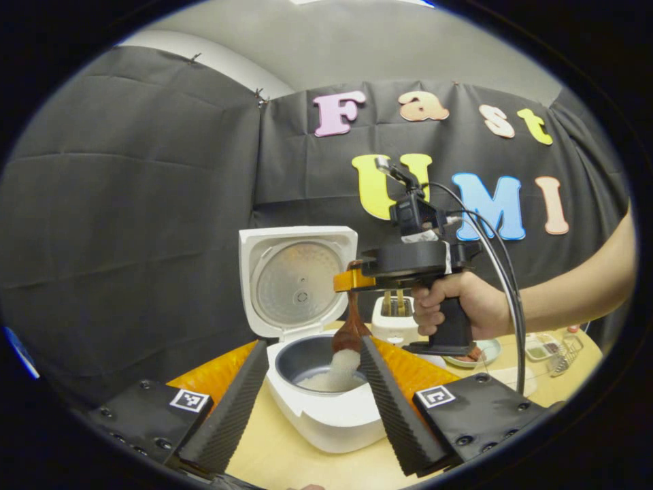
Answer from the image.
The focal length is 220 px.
Depth-wise, which is further back, the spot at <330, 297> or the spot at <220, 258>? spot at <220, 258>
Find the distance between the spot at <228, 210> and the camera. Give it in centimeters. No need to be exact. 91
Depth-wise, which is further back, the spot at <246, 163> or the spot at <176, 329>? spot at <246, 163>
